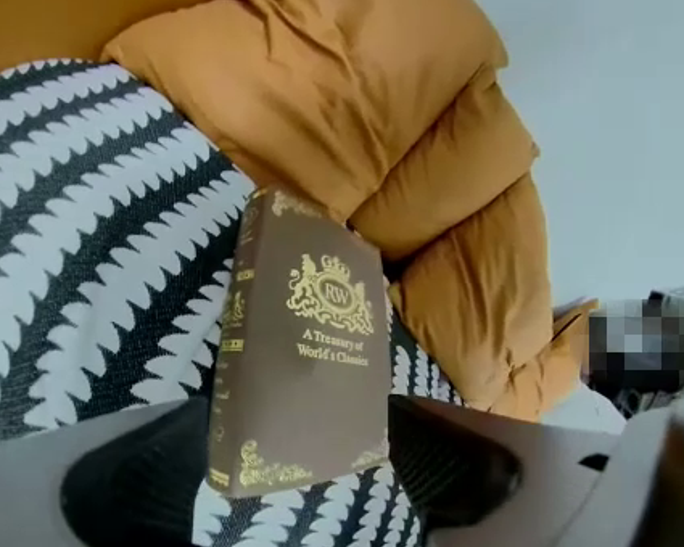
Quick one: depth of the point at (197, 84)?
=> Approx. 7.3 inches
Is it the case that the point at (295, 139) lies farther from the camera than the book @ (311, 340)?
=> Yes
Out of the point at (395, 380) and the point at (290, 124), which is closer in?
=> The point at (290, 124)
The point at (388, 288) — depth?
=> Approx. 15.9 inches
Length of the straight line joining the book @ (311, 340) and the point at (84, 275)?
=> Approx. 6.3 inches
